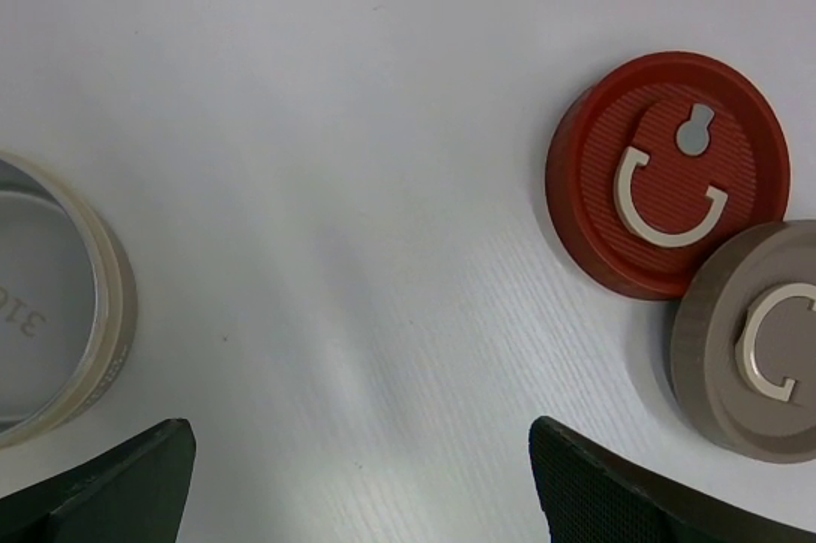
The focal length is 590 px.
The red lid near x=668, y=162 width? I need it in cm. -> 11.8
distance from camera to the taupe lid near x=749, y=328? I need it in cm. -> 26.2
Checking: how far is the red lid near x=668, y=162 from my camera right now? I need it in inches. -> 10.8
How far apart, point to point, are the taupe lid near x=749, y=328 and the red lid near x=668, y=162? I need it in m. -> 0.086
